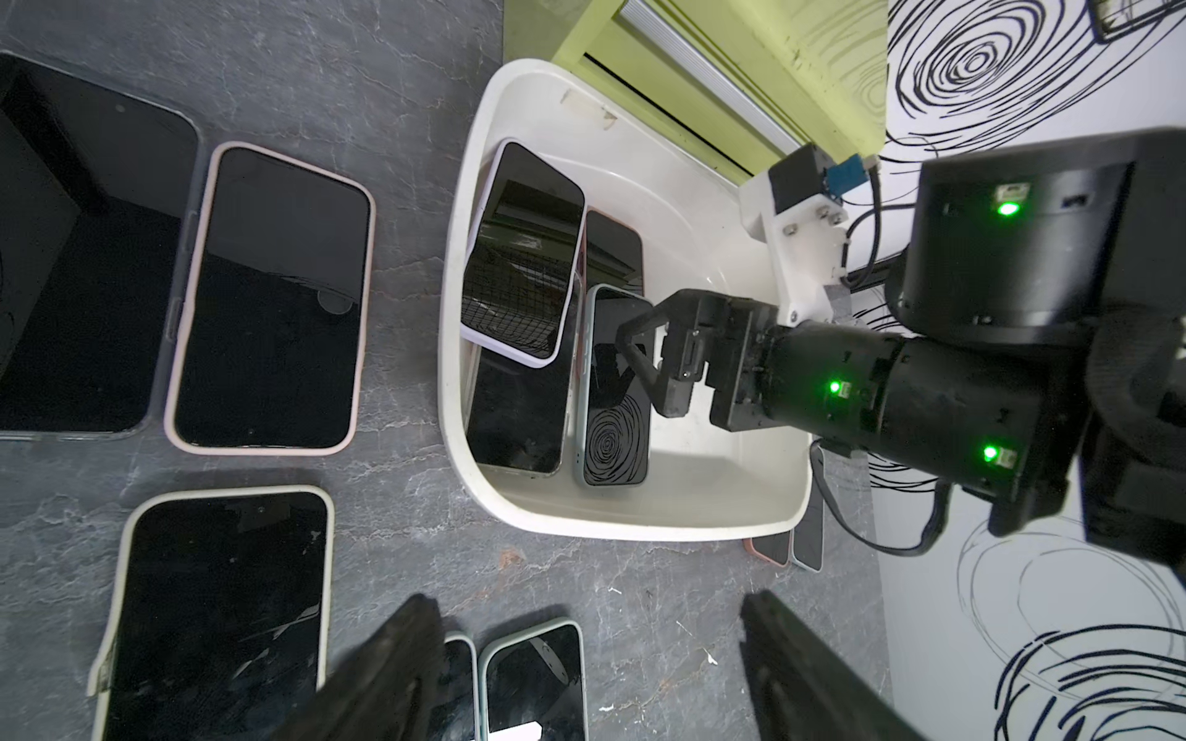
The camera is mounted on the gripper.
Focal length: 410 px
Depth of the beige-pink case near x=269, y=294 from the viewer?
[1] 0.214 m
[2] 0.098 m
1
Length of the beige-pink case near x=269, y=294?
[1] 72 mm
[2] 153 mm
2
